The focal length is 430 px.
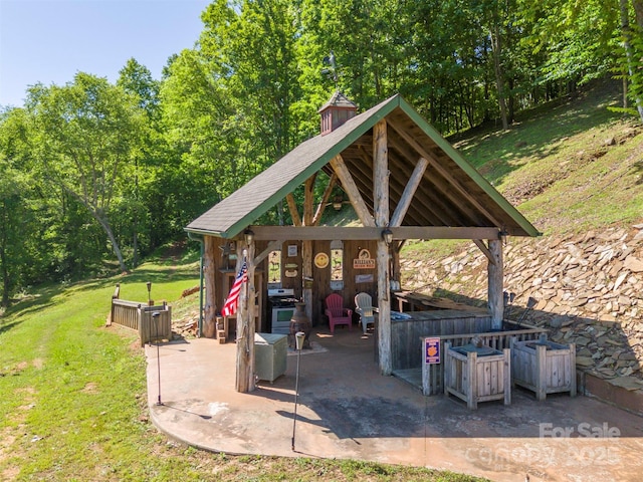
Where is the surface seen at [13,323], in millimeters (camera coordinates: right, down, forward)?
(-15524, 4178, 21672)

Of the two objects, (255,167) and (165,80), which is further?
(165,80)

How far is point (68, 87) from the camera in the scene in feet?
95.5

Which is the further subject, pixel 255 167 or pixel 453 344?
pixel 255 167

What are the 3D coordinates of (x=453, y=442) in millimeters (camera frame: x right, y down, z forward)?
(1969, 3002, 6406)

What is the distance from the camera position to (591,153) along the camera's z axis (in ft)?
57.3

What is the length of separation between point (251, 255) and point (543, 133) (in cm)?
2138

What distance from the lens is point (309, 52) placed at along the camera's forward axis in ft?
86.0

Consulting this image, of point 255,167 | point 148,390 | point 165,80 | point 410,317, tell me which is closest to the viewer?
point 148,390

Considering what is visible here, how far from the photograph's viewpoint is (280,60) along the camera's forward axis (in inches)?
1056

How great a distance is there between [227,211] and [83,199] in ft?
91.4

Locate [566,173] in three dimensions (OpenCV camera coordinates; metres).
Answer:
(9.79, -2.71, 17.20)

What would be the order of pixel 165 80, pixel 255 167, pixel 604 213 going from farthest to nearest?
pixel 165 80
pixel 255 167
pixel 604 213

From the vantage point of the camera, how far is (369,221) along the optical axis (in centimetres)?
933

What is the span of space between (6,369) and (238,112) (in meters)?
20.0

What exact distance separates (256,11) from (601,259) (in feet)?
77.5

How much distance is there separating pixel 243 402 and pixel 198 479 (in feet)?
7.91

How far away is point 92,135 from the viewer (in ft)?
98.9

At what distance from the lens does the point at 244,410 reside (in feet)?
24.7

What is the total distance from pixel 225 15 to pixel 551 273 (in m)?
24.2

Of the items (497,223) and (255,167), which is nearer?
(497,223)

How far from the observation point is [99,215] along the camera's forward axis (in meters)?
32.4

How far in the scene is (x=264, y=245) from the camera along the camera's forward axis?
13.5 metres
